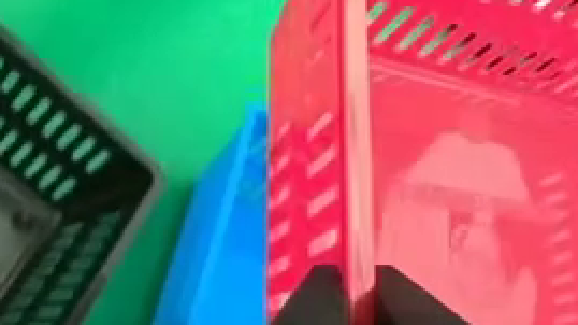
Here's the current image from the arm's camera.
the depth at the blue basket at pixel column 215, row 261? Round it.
Looks like 11 inches.
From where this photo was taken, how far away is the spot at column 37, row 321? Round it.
About 9 inches.
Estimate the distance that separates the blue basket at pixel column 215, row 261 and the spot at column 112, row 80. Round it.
~4 inches
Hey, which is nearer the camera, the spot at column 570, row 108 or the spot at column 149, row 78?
That would be the spot at column 570, row 108.
